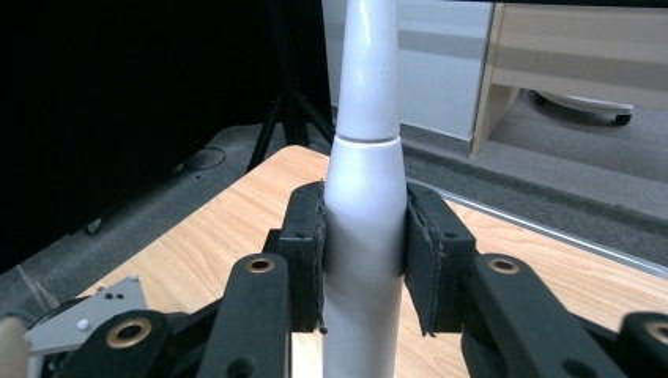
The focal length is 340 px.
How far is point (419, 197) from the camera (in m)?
0.09
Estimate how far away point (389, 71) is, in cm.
7.8
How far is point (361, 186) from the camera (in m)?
0.08
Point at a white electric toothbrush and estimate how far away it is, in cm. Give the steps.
Position in the image: (363, 219)
Opposite edges: (325, 188), (405, 188)
Size in the image = 405 - 325 = 80 px
True size ≈ 2.1 cm
Depth = focal length × true size / size in the image = 340 × 2.1 / 80 = 8.9 cm
